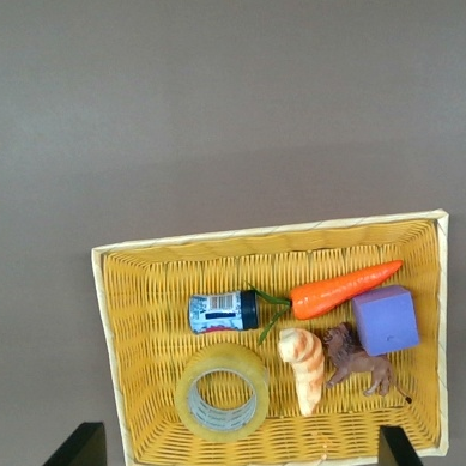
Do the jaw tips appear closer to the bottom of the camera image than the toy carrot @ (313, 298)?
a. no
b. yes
b.
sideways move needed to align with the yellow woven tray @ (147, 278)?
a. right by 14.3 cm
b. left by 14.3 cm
b.
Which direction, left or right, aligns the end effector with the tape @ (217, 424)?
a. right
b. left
b.
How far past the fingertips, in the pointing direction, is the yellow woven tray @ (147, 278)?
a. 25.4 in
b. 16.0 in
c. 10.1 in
b.
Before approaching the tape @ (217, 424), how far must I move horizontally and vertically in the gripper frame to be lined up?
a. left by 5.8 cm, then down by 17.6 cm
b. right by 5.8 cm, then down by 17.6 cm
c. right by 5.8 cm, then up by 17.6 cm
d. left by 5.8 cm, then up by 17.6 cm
a.
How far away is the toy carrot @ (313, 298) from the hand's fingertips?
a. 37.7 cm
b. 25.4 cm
a.
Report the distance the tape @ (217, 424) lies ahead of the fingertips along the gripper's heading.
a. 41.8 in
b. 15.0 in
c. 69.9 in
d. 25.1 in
b.
